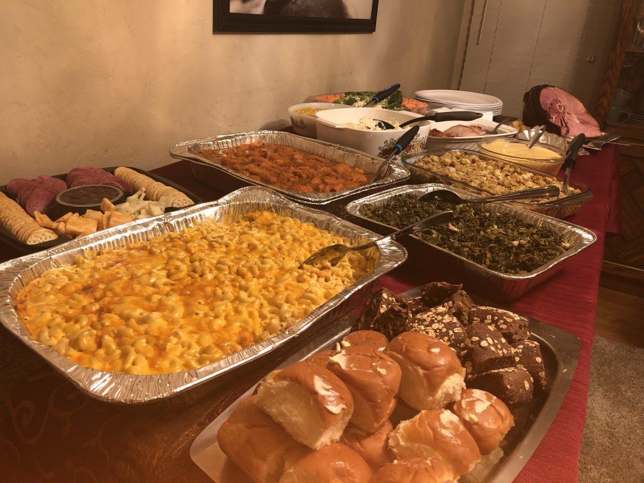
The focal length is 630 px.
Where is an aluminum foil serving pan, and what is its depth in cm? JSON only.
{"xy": [468, 267], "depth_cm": 77.3}
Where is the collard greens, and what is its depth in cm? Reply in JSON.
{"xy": [475, 233], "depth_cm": 86.4}
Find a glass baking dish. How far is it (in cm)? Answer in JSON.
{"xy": [542, 208], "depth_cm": 98.3}
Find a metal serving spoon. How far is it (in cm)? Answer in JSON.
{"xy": [343, 249], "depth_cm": 78.2}
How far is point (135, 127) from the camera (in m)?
1.149
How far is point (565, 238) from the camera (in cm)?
88.7
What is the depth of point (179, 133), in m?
1.248
